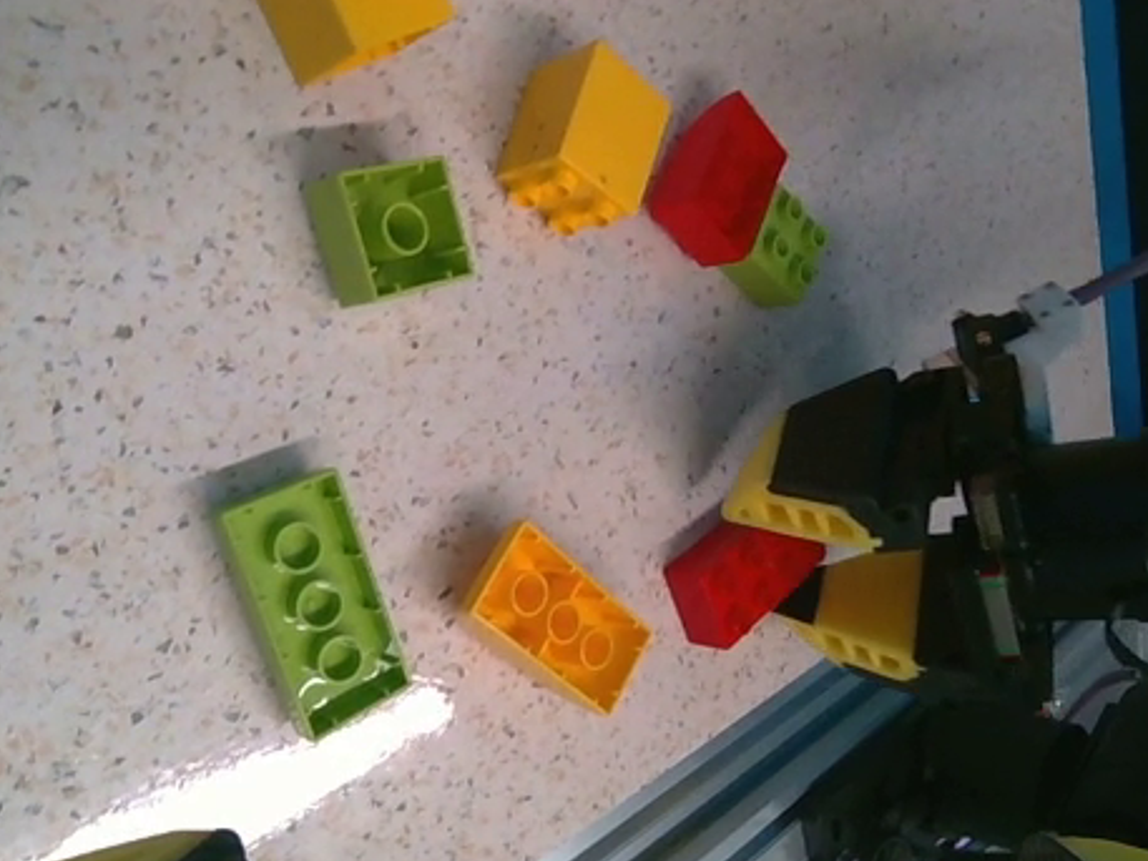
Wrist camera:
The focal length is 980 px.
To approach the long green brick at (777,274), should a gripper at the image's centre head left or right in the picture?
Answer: Right
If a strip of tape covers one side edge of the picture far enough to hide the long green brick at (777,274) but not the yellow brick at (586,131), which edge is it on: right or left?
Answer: Right
